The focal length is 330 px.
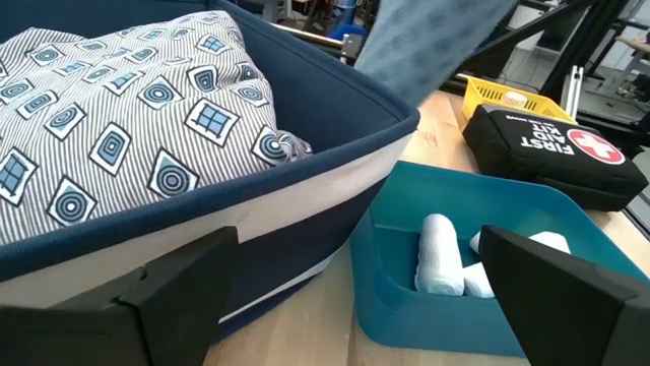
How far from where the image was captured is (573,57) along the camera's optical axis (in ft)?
1.938

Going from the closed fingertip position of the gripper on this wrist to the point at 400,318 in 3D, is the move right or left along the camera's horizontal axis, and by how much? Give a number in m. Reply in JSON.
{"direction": "right", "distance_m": 0.031}

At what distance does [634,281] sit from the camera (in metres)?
0.068

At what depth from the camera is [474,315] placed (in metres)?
0.185

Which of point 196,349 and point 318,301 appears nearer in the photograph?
point 196,349

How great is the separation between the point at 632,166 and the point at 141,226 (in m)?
0.500

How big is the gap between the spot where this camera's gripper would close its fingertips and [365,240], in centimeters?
10.8

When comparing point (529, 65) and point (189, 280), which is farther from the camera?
point (529, 65)

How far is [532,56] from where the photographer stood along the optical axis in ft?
11.164

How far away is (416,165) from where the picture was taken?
0.904 feet

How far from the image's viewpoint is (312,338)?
20.1cm

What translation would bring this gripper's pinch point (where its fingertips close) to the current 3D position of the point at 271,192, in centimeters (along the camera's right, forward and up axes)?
(-2.7, -0.8, 1.7)

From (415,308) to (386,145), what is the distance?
0.098m

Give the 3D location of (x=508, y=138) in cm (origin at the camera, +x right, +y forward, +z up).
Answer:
(20.9, 37.8, 5.5)

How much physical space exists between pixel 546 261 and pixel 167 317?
8.7cm

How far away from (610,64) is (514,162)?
5051 millimetres

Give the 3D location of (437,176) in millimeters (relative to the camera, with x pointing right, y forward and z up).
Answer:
(93, 278, 8)

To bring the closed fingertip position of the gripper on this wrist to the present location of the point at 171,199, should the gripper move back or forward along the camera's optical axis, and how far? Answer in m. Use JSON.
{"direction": "back", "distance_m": 0.022}

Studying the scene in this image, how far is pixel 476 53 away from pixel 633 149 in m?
0.374

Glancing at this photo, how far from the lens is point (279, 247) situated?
0.134m

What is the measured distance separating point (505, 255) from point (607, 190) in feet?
1.258

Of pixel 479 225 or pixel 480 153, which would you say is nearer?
pixel 479 225

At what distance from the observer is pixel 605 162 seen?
1.227 ft

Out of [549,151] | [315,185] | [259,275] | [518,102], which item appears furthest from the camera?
[518,102]

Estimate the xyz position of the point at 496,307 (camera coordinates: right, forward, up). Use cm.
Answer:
(9.3, 17.9, -6.7)

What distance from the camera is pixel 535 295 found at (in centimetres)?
8.2

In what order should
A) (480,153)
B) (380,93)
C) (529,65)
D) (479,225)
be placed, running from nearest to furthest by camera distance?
(380,93)
(479,225)
(480,153)
(529,65)
